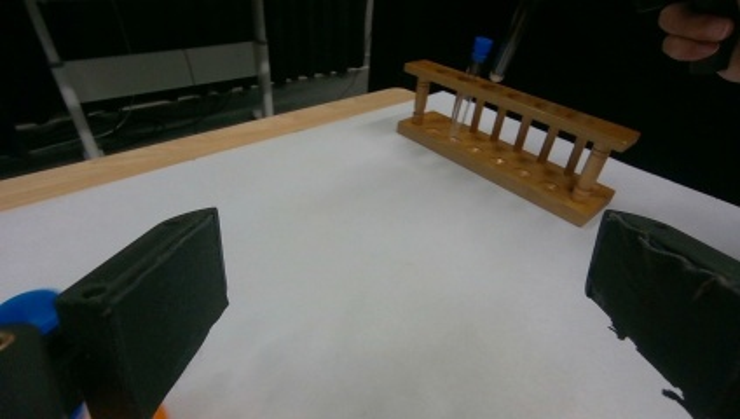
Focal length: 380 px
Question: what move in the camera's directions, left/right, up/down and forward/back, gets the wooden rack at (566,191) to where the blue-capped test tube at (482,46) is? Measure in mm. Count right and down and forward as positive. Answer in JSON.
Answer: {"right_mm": -80, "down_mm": -143, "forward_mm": 5}

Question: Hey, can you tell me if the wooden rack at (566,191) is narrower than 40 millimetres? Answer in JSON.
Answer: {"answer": false}

